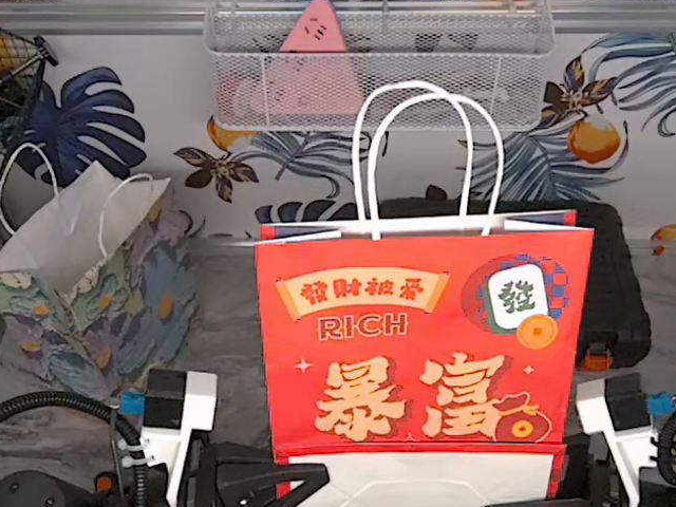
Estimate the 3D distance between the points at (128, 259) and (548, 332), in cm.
55.2
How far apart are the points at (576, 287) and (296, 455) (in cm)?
22.5
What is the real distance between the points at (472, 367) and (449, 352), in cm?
1.9
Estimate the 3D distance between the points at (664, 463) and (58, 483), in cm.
42.1
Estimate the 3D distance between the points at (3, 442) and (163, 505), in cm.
57.9
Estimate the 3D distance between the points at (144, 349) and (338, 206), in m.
0.400
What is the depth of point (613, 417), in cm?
55.6
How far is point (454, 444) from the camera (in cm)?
56.4
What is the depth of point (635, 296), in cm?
109.6
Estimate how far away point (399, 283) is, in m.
0.497
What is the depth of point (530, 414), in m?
0.556
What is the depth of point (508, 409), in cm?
55.5
